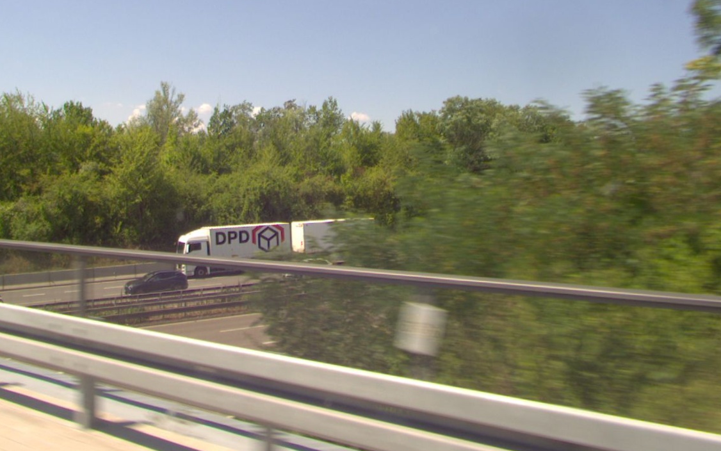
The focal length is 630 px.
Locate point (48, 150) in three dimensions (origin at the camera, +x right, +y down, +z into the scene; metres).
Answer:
(-30.84, -6.99, 58.30)

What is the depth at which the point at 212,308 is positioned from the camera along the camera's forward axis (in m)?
37.4

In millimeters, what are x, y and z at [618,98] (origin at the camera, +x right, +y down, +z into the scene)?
(3552, -1734, 9363)

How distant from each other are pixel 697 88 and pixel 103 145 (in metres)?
56.6

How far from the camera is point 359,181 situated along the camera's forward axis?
232 feet

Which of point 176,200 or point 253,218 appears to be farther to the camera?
point 253,218

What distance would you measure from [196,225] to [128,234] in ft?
20.7

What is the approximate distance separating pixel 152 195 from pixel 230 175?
1078 centimetres

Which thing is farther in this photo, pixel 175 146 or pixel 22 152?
pixel 175 146

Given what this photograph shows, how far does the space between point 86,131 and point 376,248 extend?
56.6 meters

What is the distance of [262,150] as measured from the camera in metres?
61.2

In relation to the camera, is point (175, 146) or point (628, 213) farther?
point (175, 146)

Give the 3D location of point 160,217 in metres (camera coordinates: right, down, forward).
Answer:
(-18.56, -0.66, 56.41)

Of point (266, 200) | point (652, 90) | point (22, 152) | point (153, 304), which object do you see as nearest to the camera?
point (652, 90)

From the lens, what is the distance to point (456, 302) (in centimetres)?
811

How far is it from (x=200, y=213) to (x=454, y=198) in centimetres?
5172

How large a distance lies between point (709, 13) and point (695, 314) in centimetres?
437

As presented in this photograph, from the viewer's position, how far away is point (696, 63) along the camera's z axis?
39.0 ft

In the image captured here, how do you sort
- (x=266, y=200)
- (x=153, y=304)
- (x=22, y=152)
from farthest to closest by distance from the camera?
(x=266, y=200) → (x=22, y=152) → (x=153, y=304)

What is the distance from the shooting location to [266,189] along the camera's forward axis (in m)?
59.8

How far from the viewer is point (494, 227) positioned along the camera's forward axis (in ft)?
28.2

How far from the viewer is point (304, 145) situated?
69.9 metres

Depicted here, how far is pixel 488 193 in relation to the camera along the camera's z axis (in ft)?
30.5
